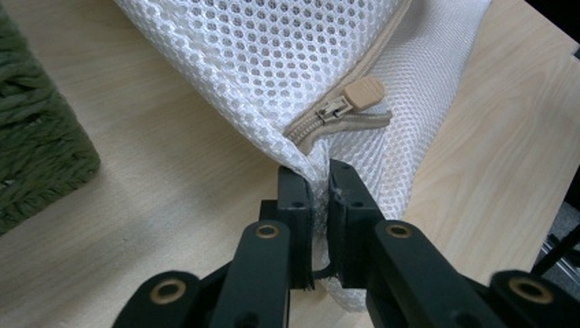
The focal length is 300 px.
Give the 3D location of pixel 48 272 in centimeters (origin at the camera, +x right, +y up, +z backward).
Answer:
(-8.6, -3.8, -10.4)

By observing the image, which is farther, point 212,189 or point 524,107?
point 524,107

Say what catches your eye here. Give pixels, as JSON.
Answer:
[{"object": "mesh", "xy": [300, 75]}]

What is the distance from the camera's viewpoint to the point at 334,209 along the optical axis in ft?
0.268

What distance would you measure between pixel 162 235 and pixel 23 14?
0.137m

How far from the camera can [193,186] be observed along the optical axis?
13.4cm

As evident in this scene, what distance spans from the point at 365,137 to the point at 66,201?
120 mm

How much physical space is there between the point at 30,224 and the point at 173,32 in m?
0.091

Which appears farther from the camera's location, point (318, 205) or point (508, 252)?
point (508, 252)

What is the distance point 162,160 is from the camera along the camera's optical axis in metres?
0.135

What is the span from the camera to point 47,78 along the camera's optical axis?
0.252 ft

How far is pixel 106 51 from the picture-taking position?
15.4 centimetres

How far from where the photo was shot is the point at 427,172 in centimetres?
17.8

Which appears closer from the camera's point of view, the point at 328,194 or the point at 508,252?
the point at 328,194

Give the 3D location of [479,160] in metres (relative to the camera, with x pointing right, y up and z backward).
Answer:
(0.126, 0.002, -0.196)

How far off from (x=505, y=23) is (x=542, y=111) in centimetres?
11.9

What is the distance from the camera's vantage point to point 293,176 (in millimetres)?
88

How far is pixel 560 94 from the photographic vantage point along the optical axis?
10.62 inches
